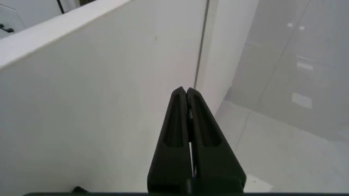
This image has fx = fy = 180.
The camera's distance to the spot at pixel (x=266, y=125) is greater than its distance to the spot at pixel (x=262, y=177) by 8 inches.
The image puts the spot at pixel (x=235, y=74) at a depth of 40 inches.
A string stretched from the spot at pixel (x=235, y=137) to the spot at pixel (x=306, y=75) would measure 18 inches.
